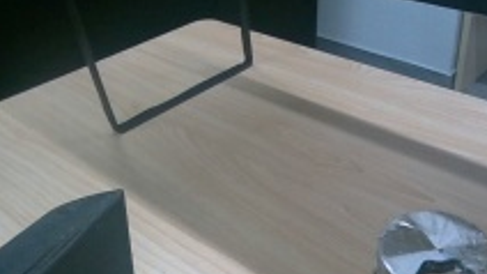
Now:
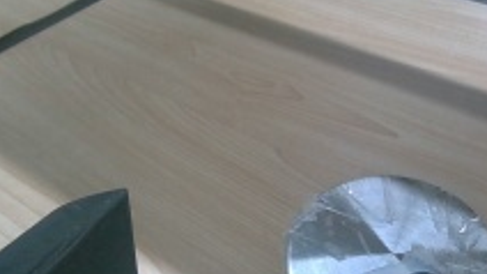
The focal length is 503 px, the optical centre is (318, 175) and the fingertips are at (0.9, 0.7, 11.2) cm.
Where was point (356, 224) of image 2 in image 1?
[416, 234]
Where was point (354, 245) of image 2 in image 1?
[416, 244]
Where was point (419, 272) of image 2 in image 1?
[451, 258]
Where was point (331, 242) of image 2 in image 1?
[403, 242]
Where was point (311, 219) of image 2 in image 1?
[387, 227]
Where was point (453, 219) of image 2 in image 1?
[469, 233]
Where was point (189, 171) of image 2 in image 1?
[282, 218]
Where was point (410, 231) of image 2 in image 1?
[446, 238]
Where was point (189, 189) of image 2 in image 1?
[283, 231]
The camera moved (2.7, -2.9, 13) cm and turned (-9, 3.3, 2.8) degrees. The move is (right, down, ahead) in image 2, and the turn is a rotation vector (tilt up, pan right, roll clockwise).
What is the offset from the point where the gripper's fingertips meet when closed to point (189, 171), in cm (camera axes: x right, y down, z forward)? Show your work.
Match in image 1: (282, 218)
Lens distortion: small
Corrected for the turn = (282, 218) rotated by (9, -3.3, -2.8) degrees = (253, 141)
Shift in x = 253 - 189 = 64 px
Pixels from centre = 253 - 318 = -65 px
Depth = (focal length · move right - pixels from centre · move ahead) / shift = (503 · 2.7 - (-65) · 13) / 64 = (1358.1 - (-845)) / 64 = 2203.1 / 64 = 34.4 cm
Right of the camera = (x - centre x) · depth / focal length = (189 - 318) · 34.4 / 503 = -8.8 cm
Down from the camera = (y - centre y) · depth / focal length = (171 - 175) · 34.4 / 503 = -0.3 cm
From the fingertips = (right, down, depth) - fingertips = (-8.8, -0.3, 34.4) - (0.9, 0.7, 11.2) = (-9.7, -1.0, 23.2) cm
Would the fingertips close on that exact spot? no
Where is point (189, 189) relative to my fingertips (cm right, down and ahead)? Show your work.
Match in image 1: (283, 231)
Lens distortion: small
Corrected for the turn = (283, 231) rotated by (9, -3.3, -2.8) degrees = (255, 154)
Shift in x = 255 - 189 = 66 px
Pixels from centre = 255 - 318 = -63 px
Depth = (focal length · move right - pixels from centre · move ahead) / shift = (503 · 2.7 - (-63) · 13) / 66 = (1358.1 - (-819)) / 66 = 2177.1 / 66 = 33.0 cm
Right of the camera = (x - centre x) · depth / focal length = (189 - 318) · 33.0 / 503 = -8.5 cm
Down from the camera = (y - centre y) · depth / focal length = (189 - 175) · 33.0 / 503 = 0.9 cm
From the fingertips = (right, down, depth) - fingertips = (-8.5, 0.9, 33.0) - (0.9, 0.7, 11.2) = (-9.4, 0.2, 21.8) cm
Would the fingertips close on that exact spot? no
